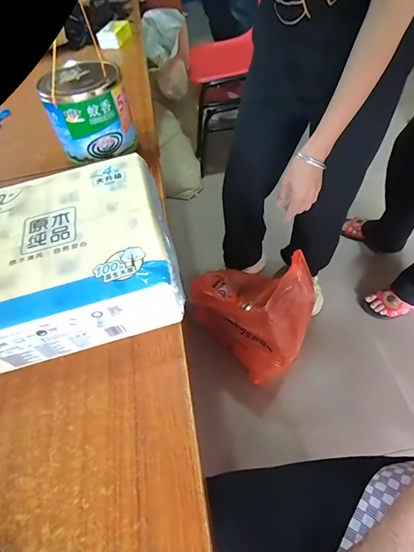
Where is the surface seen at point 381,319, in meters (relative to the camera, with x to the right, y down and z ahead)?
(0.524, 0.129, 1.016)

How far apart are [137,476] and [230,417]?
0.679m

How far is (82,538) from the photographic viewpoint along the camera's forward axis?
1.038 feet

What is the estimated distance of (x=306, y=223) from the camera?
2.972 ft

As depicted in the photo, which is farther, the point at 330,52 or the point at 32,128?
the point at 32,128

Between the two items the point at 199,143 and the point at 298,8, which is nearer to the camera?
the point at 298,8

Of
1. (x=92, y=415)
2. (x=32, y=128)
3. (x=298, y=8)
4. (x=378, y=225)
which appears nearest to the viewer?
(x=92, y=415)

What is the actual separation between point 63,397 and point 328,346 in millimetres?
779

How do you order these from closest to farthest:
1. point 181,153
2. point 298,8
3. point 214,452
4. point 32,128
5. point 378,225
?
point 298,8 < point 32,128 < point 214,452 < point 378,225 < point 181,153

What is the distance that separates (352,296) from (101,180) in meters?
0.881

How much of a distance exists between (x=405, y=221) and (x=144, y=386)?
980 mm

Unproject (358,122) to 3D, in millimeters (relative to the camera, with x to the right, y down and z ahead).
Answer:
(319, -322, 712)

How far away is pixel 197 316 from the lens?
1.028 metres

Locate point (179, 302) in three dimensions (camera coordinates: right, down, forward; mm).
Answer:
(-33, 33, 417)

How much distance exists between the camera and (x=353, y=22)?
1.594ft

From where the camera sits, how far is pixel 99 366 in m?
0.424

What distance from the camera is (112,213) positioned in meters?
0.452

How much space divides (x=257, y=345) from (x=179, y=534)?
1.887 ft

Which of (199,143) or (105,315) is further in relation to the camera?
(199,143)

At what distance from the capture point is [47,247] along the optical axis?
42.7 centimetres

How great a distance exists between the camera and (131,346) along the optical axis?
0.432 m

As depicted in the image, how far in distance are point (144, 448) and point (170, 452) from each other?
0.095 feet

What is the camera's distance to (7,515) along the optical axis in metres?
0.333
